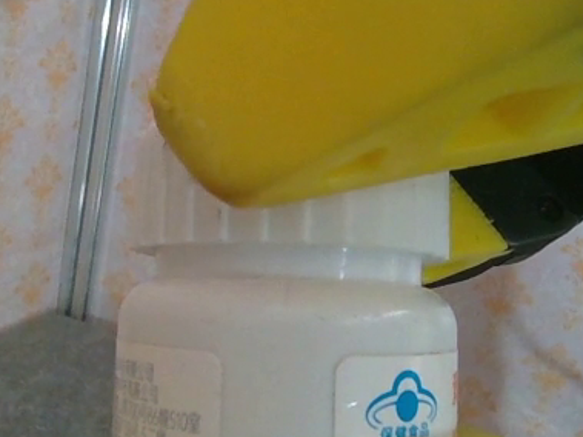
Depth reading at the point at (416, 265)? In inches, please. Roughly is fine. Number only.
3
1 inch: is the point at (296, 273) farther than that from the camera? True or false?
True
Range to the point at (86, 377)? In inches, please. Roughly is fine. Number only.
23
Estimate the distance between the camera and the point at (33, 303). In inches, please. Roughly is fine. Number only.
27
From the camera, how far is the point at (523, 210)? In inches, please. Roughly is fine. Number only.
5
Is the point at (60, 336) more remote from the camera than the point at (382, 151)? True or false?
True
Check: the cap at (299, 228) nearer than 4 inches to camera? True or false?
True
